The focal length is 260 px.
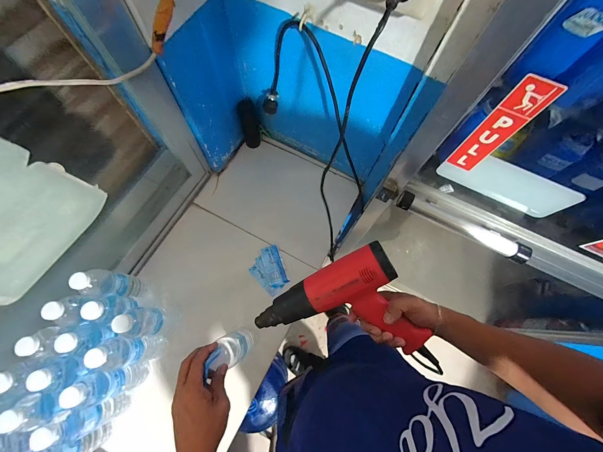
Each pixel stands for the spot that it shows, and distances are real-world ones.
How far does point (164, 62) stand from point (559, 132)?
67.50 inches

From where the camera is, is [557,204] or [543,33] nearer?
[557,204]

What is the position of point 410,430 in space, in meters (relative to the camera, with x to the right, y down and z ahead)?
(0.115, 0.215, 0.275)

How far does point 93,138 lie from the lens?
70.0 centimetres

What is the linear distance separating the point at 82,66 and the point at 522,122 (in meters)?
0.866

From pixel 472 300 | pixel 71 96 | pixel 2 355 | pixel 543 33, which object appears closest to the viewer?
pixel 2 355

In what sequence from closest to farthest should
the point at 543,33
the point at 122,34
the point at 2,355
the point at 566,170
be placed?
1. the point at 122,34
2. the point at 2,355
3. the point at 543,33
4. the point at 566,170

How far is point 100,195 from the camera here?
49.4 cm

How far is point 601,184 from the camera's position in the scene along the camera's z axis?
49.02 inches

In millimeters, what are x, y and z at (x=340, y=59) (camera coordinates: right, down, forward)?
(73, -315, 494)

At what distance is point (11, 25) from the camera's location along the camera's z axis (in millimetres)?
467

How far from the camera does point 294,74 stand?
57.6 cm

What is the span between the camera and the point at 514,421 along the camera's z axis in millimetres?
230

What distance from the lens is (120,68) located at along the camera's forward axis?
406 mm

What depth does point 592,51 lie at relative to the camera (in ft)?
3.187

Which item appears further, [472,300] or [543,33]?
[472,300]

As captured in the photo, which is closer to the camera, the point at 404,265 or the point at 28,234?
the point at 28,234

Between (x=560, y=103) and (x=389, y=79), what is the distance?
1.280m

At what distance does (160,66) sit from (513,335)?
738 mm

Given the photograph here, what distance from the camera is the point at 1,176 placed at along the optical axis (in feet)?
1.125

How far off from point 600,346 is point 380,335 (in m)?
0.954

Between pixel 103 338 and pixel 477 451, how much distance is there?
59.4cm

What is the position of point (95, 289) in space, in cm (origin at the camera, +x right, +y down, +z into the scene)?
(-39.8, 12.4, 50.4)
